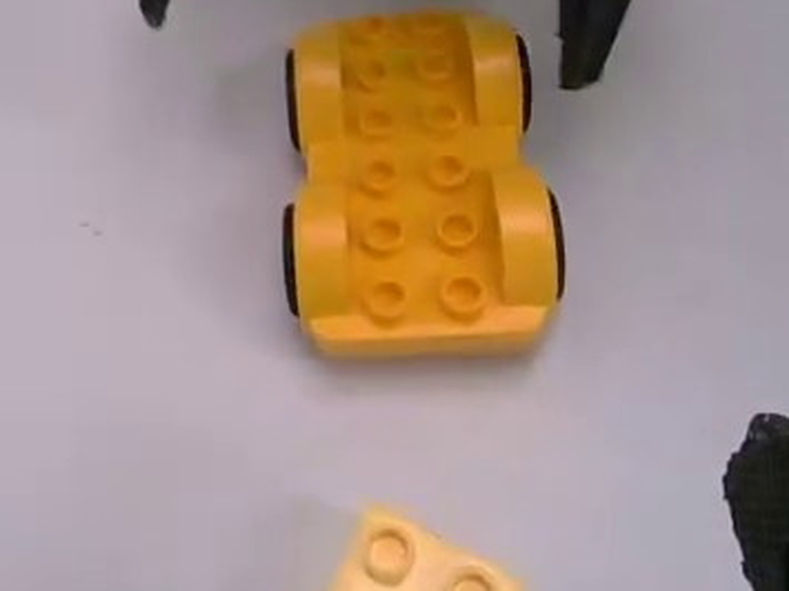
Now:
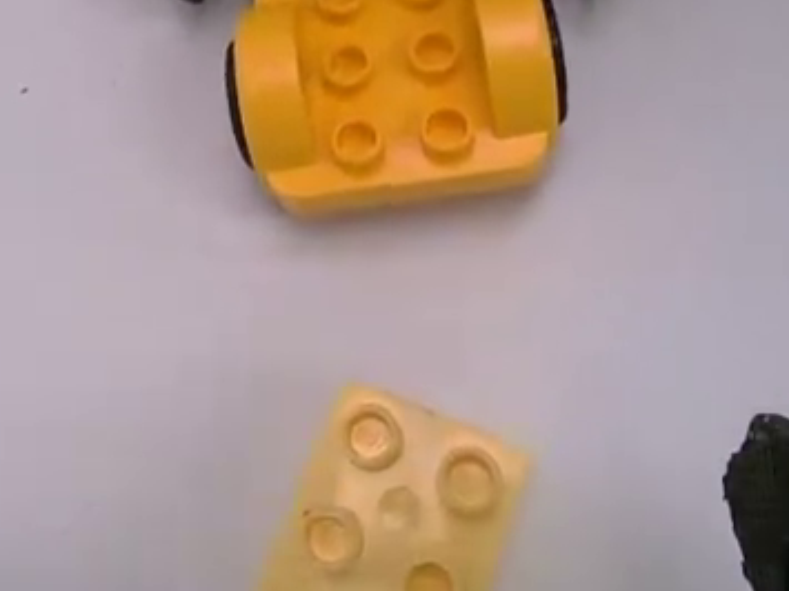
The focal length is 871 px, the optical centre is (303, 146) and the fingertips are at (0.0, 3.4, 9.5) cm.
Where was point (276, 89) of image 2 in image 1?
[326, 250]
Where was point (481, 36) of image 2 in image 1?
[498, 220]
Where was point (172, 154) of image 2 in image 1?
[219, 295]
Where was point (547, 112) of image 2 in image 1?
[549, 287]
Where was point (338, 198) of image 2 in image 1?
[369, 345]
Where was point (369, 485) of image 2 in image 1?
out of view
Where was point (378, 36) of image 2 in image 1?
[410, 212]
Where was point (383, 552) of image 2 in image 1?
out of view
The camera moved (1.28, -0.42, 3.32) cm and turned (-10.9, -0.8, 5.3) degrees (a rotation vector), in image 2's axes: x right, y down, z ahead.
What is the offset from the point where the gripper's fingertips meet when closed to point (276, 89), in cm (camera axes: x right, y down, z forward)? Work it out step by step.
In image 1: (326, 250)
Lens distortion: small
With the camera's turn undone = (326, 250) rotated by (10.9, 0.8, -5.3) degrees = (340, 81)
Disparity in x = 340 - 276 = 64 px
Pixels from centre = 340 - 303 = 37 px
Depth = (focal length * move right - pixels from centre * move ahead) / disparity = (871 * 1.28 - 37 * 3.32) / 64 = (1114.88 - 122.84) / 64 = 992.04 / 64 = 15.5 cm
Right of the camera = (x - centre x) * depth / focal length = (276 - 303) * 15.5 / 871 = -0.5 cm
Down from the camera = (y - centre y) * depth / focal length = (89 - 146) * 15.5 / 871 = -1.0 cm
Offset = (right, down, depth) - fingertips = (-0.5, -1.0, 15.5) - (0.0, 3.4, 9.5) = (-0.5, -4.4, 6.0) cm
Would the fingertips close on that exact spot? no
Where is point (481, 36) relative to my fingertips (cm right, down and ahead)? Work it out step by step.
In image 1: (498, 220)
Lens distortion: small
With the camera's turn undone = (498, 220) rotated by (10.9, 0.8, -5.3) degrees = (510, 35)
Disparity in x = 510 - 481 = 29 px
Pixels from centre = 510 - 303 = 207 px
Depth = (focal length * move right - pixels from centre * move ahead) / disparity = (871 * 1.28 - 207 * 3.32) / 29 = (1114.88 - 687.24) / 29 = 427.64 / 29 = 14.7 cm
Right of the camera = (x - centre x) * depth / focal length = (481 - 303) * 14.7 / 871 = 3.0 cm
Down from the camera = (y - centre y) * depth / focal length = (36 - 146) * 14.7 / 871 = -1.9 cm
Offset = (right, down, depth) - fingertips = (3.0, -1.9, 14.7) - (0.0, 3.4, 9.5) = (3.0, -5.3, 5.2) cm
Would the fingertips close on that exact spot? no
